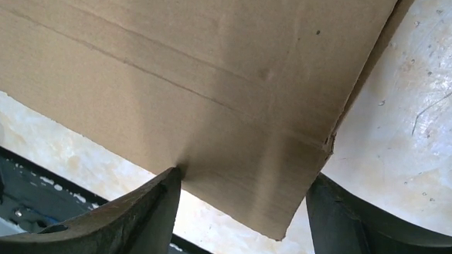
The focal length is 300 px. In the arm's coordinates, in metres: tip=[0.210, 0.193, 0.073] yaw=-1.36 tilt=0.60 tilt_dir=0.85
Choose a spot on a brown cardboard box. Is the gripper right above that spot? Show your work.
Brown cardboard box: at (213, 62)
Going straight down, the gripper lands at: (239, 177)
Gap right in the image ~ -0.003 m
Gap up in the image ~ 0.058 m
Image right, in the arm's axes = (cos(yaw), sin(yaw)) = (cos(-1.36), sin(-1.36)) = (0.209, -0.978)
Image up, in the arm's axes = (-sin(yaw), cos(yaw)) = (0.978, 0.209)
Move = gap right * image right + gap up * image up = -0.003 * (0.209, -0.978) + 0.058 * (0.978, 0.209) = (0.056, 0.015) m
New position = tip + move = (0.210, 0.193) + (0.056, 0.015) = (0.266, 0.208) m
Distance to move = sqrt(0.056**2 + 0.015**2) = 0.058 m
Lined up (within 0.02 m)? 0.058 >= 0.02, so no
